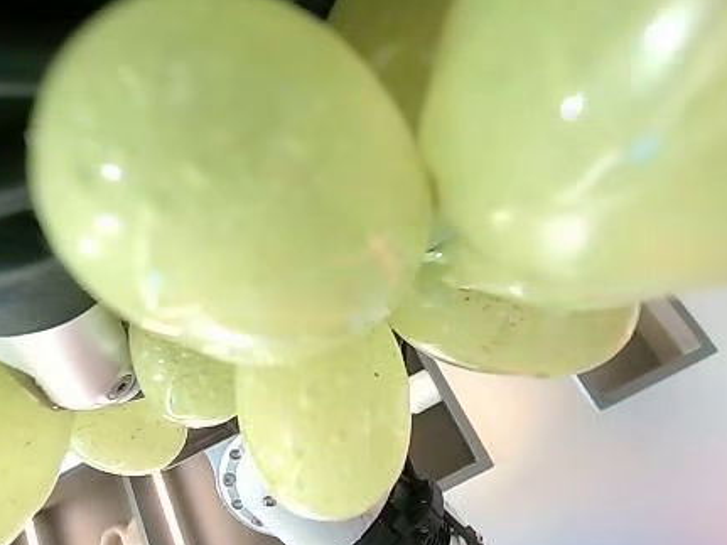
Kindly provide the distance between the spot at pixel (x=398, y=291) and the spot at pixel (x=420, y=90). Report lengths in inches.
Looks like 0.9 inches.

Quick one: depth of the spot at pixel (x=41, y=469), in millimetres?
Looks like 88 millimetres.

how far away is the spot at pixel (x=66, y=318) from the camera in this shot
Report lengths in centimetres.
Around 6.5 centimetres.

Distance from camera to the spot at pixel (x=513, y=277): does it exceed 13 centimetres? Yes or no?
no

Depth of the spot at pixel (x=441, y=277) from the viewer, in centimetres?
7.6 centimetres or so.

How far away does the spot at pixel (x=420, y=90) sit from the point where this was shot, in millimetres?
62 millimetres from the camera.

